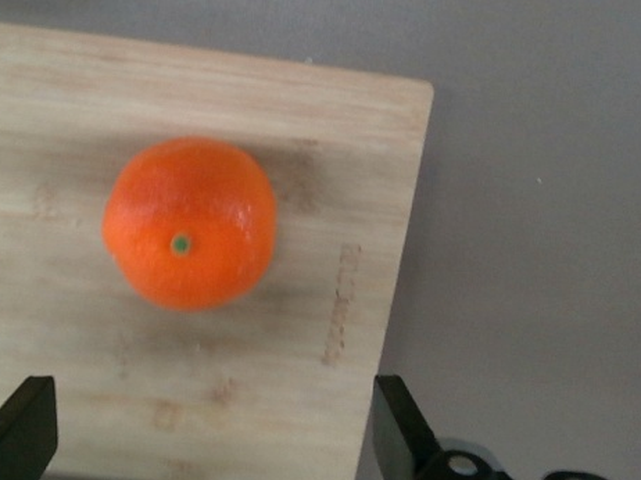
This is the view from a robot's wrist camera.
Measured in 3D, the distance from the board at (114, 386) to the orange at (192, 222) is 133 millimeters.
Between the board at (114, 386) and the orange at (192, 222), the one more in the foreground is the orange.
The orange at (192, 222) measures 71 millimeters across.
